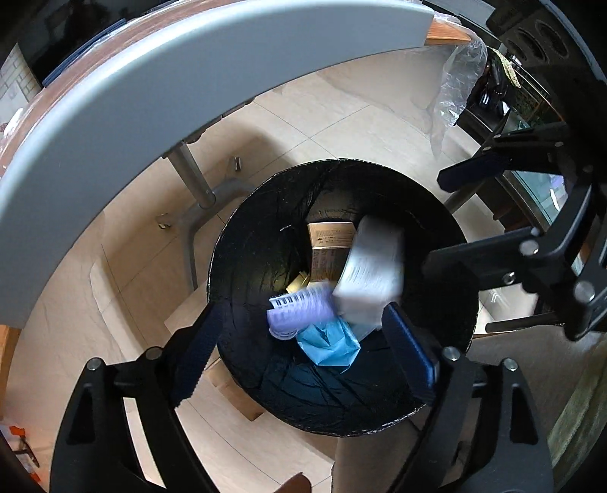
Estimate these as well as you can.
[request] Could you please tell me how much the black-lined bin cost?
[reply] I can't tell what the bin cost from a photo.
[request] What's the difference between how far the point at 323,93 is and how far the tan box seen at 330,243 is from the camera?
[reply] 96.7 centimeters
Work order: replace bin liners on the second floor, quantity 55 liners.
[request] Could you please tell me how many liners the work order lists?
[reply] The work order lists 55 liners.
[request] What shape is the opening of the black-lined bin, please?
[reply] The bin's opening is round.
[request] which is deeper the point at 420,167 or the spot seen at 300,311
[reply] the point at 420,167
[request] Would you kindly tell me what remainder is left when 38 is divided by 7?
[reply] The remainder is 3.
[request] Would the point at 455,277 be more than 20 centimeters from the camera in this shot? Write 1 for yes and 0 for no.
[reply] 0
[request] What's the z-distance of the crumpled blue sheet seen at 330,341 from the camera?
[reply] 27.2 centimeters
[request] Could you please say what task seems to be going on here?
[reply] Throwing items into a bin.
